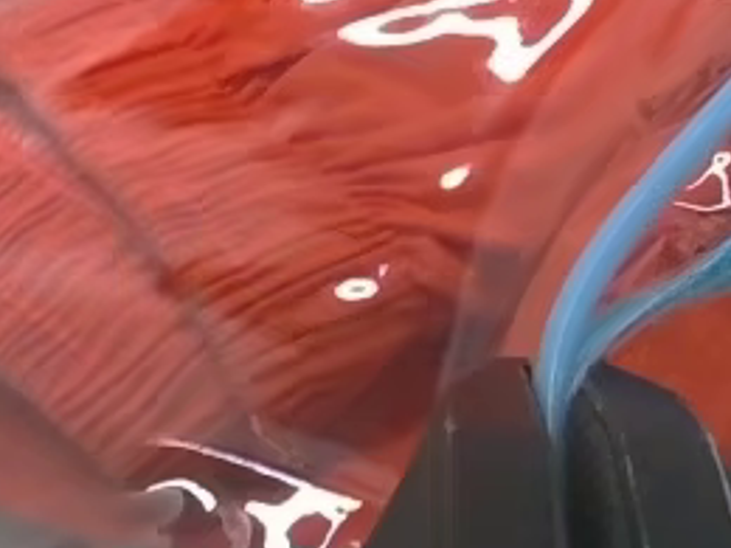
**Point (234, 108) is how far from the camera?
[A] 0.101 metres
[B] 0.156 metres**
B

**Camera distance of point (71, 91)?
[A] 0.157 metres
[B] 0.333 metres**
A

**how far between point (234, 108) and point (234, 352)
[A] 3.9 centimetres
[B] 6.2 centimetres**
A

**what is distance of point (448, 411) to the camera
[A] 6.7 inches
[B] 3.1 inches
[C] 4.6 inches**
B

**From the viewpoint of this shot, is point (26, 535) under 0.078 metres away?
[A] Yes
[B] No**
B

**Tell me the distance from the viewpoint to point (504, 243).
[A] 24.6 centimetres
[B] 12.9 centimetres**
B

